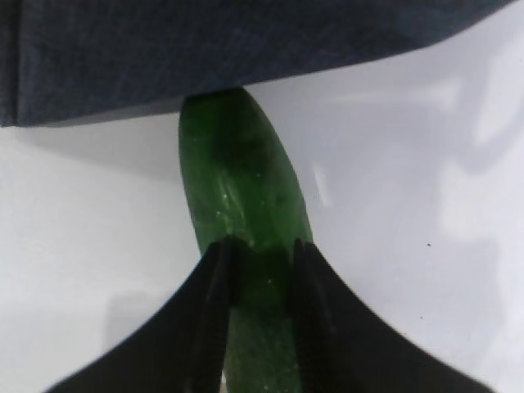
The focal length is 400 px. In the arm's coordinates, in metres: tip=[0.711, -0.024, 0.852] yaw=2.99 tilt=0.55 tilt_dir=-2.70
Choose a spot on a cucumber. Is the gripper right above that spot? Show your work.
Cucumber: pixel (238, 181)
Spot straight below the gripper: (260, 265)
Offset right in the picture ≈ -0.007 m
Offset up in the picture ≈ 0.026 m
Picture right, in the arm's axes = (cos(yaw), sin(yaw)) = (cos(2.99), sin(2.99)) = (-0.989, 0.151)
Picture up, in the arm's axes = (-sin(yaw), cos(yaw)) = (-0.151, -0.989)
Move = offset right × picture right + offset up × picture up = -0.007 × (-0.989, 0.151) + 0.026 × (-0.151, -0.989) = (0.003, -0.027) m
New position = tip + move = (0.711, -0.024) + (0.003, -0.027) = (0.714, -0.051) m
Length of the move = √(0.003² + (-0.027)²) = 0.027 m
Lined up (within 0.02 m)? 0.027 ≥ 0.02, so no
